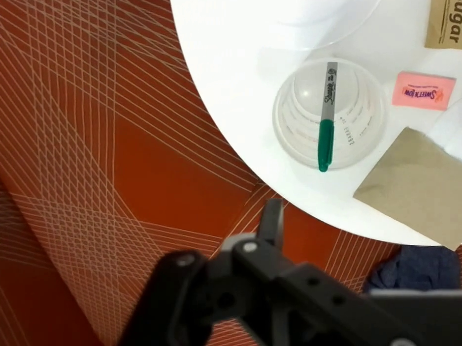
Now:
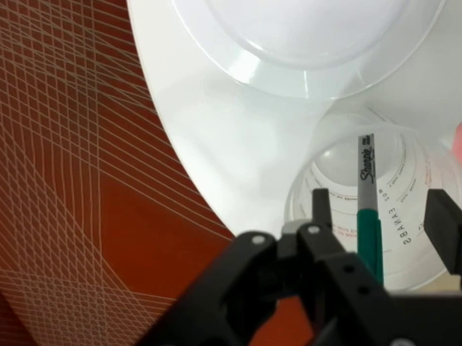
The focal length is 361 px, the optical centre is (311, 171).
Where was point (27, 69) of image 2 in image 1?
[55, 19]
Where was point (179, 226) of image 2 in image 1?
[182, 164]
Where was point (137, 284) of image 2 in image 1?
[143, 214]
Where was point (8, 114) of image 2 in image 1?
[37, 58]
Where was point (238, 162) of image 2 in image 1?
[241, 93]
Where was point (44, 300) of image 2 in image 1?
[62, 224]
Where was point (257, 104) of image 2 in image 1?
[256, 50]
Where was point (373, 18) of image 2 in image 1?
out of view
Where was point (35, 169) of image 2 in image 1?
[59, 108]
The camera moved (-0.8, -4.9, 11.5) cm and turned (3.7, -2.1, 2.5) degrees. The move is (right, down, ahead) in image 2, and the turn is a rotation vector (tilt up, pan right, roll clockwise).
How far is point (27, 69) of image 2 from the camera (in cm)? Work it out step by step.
Same point in image 1: (55, 19)
Lens distortion: small
Without the rotation = (55, 19) rotated by (-3.7, 2.1, -2.5) degrees = (74, 59)
Parallax in x = 74 - 27 = 47 px
Pixels from centre = 74 - 311 = -237 px
Depth = (focal length * move right - pixels from centre * move ahead) / parallax = (361 * (-0.8) - (-237) * 11.5) / 47 = (-288.8 - (-2725.5)) / 47 = 2436.7 / 47 = 51.8 cm
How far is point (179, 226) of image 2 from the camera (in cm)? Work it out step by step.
Same point in image 1: (182, 164)
Lens distortion: small
Without the rotation = (182, 164) rotated by (-3.7, 2.1, -2.5) degrees = (197, 193)
Parallax in y = 193 - 226 = -33 px
Pixels from centre = 193 - 171 = 22 px
Depth = (focal length * move down - pixels from centre * move ahead) / parallax = (361 * (-4.9) - 22 * 11.5) / (-33) = (-1768.9 - 253) / (-33) = -2021.9 / (-33) = 61.3 cm
